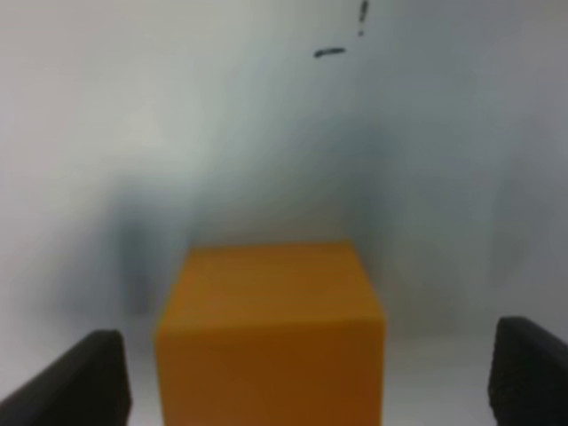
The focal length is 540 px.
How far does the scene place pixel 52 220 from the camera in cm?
13.0

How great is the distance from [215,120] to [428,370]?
3.38 inches

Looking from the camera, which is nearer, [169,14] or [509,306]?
[169,14]

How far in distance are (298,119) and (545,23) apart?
0.06m

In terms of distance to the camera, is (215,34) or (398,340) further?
(398,340)

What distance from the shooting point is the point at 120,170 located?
0.13 m

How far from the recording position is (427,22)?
0.402 feet

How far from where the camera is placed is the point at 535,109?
0.13m

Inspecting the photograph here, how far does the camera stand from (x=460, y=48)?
12.4 centimetres

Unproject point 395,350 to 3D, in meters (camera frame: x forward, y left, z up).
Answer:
(0.143, -0.029, -0.036)

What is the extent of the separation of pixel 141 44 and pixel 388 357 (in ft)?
0.32

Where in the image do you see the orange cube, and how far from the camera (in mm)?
(271, 329), 93 mm

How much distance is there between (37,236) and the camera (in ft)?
0.43

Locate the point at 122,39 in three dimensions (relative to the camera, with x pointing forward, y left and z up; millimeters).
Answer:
(120, 36, 39)

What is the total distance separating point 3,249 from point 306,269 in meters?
0.07

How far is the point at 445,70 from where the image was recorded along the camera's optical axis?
0.411 feet

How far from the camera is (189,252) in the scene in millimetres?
133
